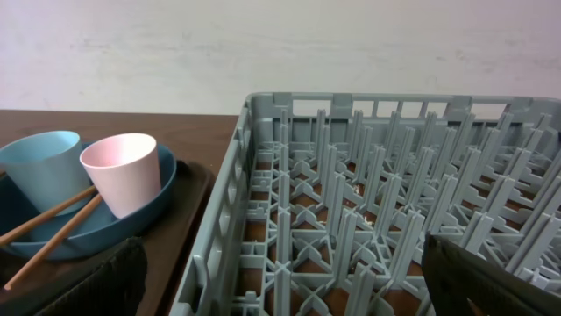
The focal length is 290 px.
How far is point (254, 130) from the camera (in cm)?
44.2
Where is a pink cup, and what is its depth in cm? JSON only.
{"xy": [124, 150], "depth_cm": 33.3}
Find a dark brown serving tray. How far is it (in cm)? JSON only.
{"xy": [168, 237], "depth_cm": 31.2}
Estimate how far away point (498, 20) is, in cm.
49.5
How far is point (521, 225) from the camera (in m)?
0.334
